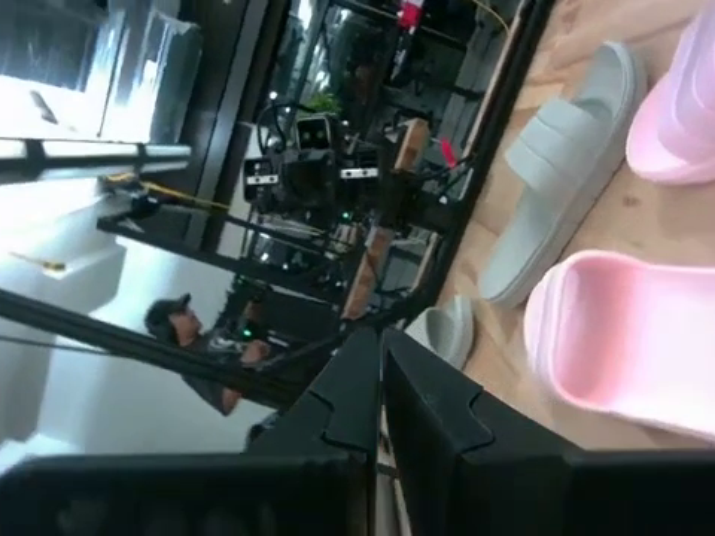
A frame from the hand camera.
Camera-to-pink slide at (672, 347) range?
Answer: 28.0 cm
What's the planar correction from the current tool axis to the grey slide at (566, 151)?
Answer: 17.0 cm to the right and 0.4 cm up
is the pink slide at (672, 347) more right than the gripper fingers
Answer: yes
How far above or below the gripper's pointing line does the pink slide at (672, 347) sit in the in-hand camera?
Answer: 8.8 cm down
